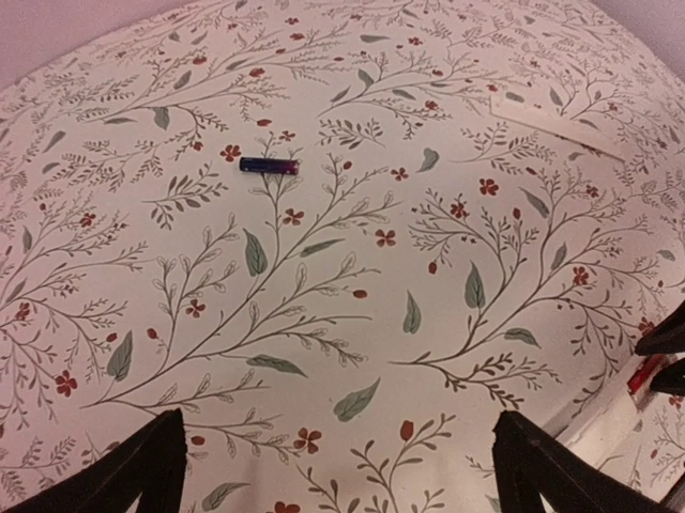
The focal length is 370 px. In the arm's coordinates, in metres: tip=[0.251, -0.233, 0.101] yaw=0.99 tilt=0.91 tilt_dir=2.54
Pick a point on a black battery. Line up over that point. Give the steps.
Black battery: pixel (269, 165)
Spot straight below the gripper: (335, 429)
Offset right in the picture ≈ -0.047 m
Offset up in the picture ≈ 0.172 m
Picture right, in the arm's axes = (cos(yaw), sin(yaw)) = (cos(0.99), sin(0.99)) = (0.549, 0.836)
Picture up, in the arm's axes = (-sin(yaw), cos(yaw)) = (-0.836, 0.549)
Move = offset right × picture right + offset up × picture up = -0.047 × (0.549, 0.836) + 0.172 × (-0.836, 0.549) = (-0.170, 0.055) m
New position = tip + move = (0.251, -0.233) + (-0.170, 0.055) = (0.081, -0.178) m
Length of the move = √((-0.170)² + 0.055²) = 0.179 m
Lined up to begin with (within 0.02 m)? 0.179 ≥ 0.02, so no
